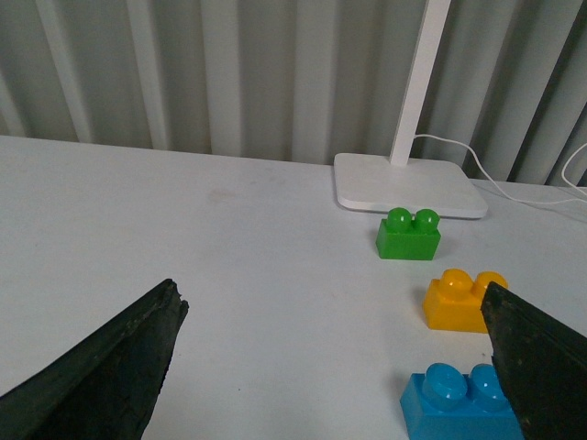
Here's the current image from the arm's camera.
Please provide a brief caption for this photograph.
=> Three colourful toy bricks on a white table
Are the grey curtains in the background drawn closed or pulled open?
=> Drawn closed
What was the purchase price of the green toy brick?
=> The price of the green toy brick cannot be determined from the photograph.
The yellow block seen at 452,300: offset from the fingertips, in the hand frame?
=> Right by 0.136 meters, down by 0.159 meters, forward by 0.175 meters.
